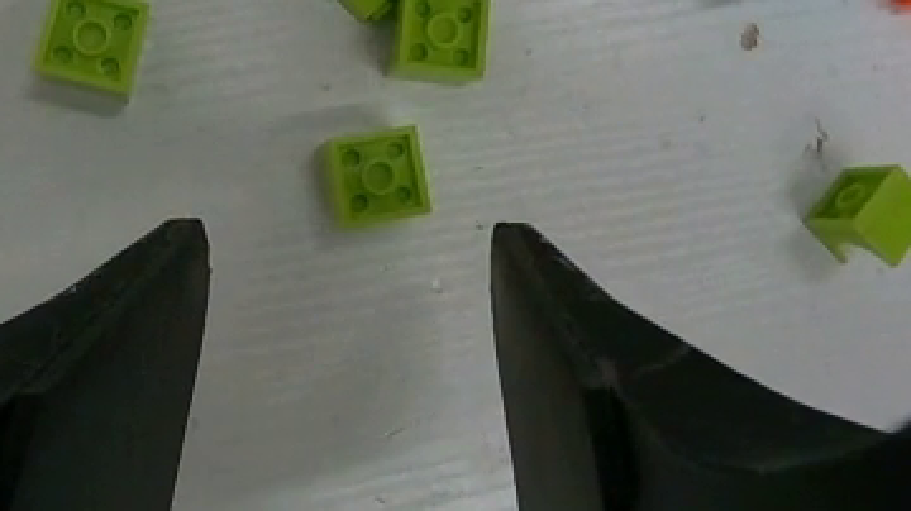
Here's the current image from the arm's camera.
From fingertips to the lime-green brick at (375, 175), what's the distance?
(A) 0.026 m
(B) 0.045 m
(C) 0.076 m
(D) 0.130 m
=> (A)
